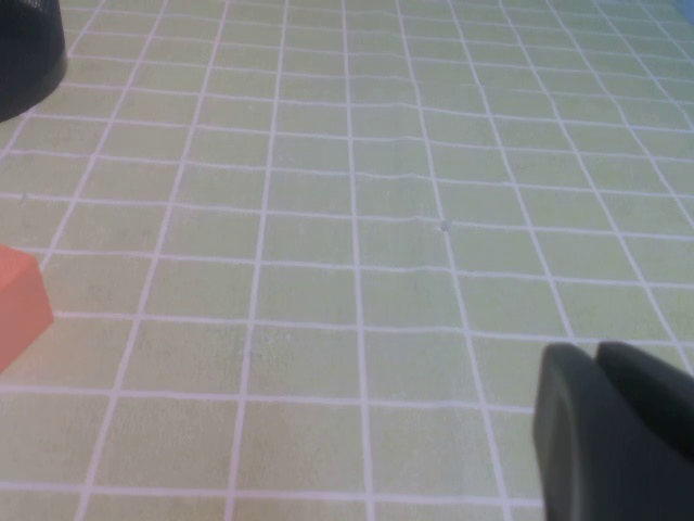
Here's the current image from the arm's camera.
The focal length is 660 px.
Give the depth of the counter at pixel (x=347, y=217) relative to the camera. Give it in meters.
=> Approximately 0.340 meters.
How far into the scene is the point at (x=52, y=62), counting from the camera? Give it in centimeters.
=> It's 39.4 centimeters away.
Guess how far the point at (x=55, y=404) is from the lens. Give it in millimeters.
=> Roughly 240 millimeters.
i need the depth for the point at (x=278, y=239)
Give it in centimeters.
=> About 32.1 centimeters.
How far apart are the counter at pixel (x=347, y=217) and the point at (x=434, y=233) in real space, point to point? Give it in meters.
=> Around 0.045 meters, point to point.
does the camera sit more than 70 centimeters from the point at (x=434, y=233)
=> nope
